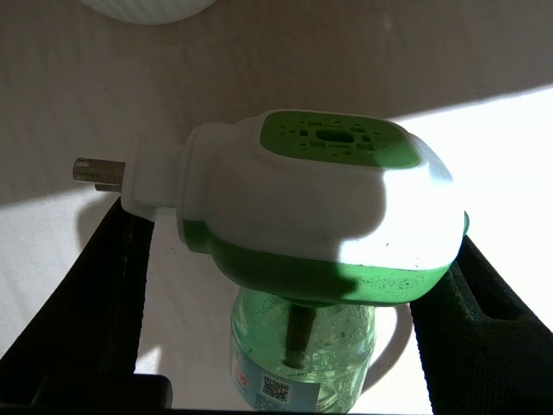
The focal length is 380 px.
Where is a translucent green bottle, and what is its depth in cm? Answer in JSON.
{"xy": [302, 346], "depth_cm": 11.2}
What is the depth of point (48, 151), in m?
0.17
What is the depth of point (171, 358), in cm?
18.7
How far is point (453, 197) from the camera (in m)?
0.09
